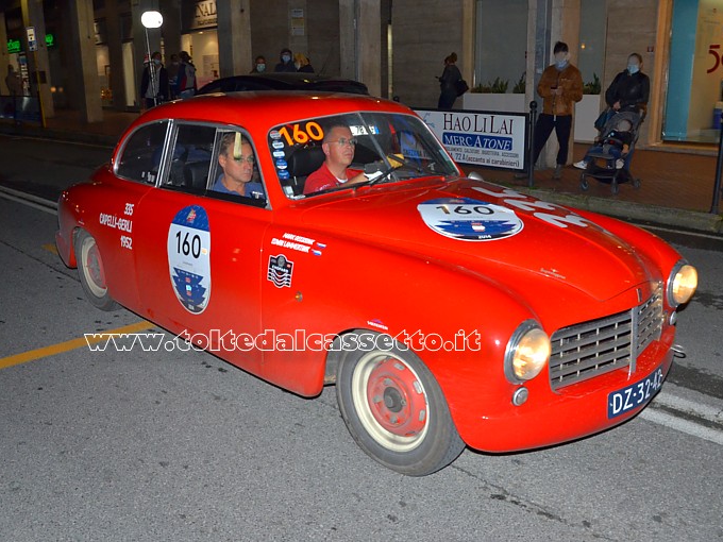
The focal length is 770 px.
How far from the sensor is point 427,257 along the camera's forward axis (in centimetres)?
378

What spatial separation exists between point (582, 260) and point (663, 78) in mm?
14686

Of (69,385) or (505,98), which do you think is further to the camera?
(505,98)

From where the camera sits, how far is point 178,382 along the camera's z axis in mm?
5007

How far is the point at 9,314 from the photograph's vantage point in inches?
253

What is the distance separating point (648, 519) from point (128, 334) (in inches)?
157

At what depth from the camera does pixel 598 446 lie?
13.3 ft

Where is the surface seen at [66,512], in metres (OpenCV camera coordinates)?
(-1.36, 1.11, 3.54)

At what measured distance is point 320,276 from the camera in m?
3.87

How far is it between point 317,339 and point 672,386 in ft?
7.88

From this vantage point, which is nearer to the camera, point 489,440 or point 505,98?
point 489,440

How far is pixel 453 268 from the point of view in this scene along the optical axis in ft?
11.9

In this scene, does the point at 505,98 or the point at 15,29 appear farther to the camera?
the point at 15,29

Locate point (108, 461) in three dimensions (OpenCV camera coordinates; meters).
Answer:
(-1.31, 0.99, 3.99)

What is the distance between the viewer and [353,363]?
12.7 ft

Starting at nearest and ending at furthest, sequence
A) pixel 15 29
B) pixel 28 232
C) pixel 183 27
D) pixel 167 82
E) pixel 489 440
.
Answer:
pixel 489 440 → pixel 28 232 → pixel 167 82 → pixel 183 27 → pixel 15 29

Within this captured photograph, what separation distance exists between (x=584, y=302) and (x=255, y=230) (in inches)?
72.3

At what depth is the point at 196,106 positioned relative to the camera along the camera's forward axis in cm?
501

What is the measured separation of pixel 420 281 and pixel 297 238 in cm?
87

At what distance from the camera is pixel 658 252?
4.29 metres

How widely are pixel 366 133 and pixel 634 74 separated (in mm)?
8694

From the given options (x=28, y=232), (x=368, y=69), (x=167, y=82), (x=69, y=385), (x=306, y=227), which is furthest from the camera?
(x=167, y=82)

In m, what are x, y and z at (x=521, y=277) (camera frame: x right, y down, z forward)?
(0.76, 0.03, 3.64)
